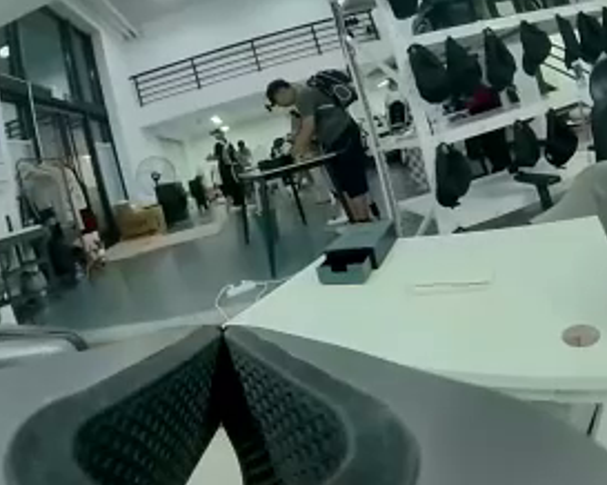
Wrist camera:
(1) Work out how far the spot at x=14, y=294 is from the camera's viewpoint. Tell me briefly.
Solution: Roughly 7.8 feet from the viewpoint.
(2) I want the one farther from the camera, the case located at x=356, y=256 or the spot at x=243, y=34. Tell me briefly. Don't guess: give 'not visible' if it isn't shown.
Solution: The spot at x=243, y=34 lies farther out.
